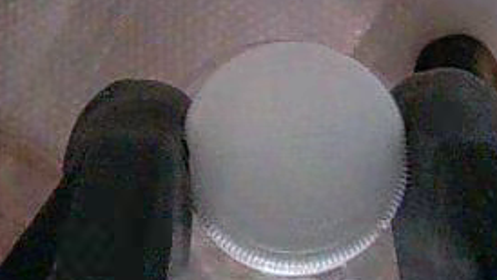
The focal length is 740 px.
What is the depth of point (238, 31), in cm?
61.9
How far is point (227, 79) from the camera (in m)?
0.091
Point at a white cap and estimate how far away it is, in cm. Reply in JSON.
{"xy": [292, 126], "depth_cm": 8.8}
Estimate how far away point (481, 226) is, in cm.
6.9
